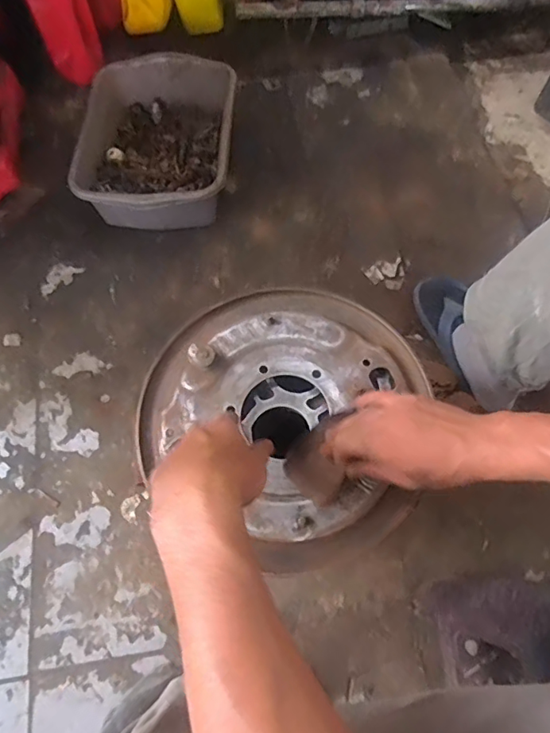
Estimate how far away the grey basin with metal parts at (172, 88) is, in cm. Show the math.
Edges: (154, 53), (153, 230)
Real span: about 32.8 cm
Span in pixels = sqrt((154 - 153)^2 + (230 - 53)^2) = 177 px
Focal length: about 530 px
Distance = focal length * real span / span in pixels = 530 * 32.8 / 177 = 98.2 cm
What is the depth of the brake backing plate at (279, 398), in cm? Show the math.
Edges: (140, 396), (432, 396)
Real span: about 30.8 cm
Span in pixels = 432 - 140 = 292 px
Distance = focal length * real span / span in pixels = 530 * 30.8 / 292 = 55.9 cm
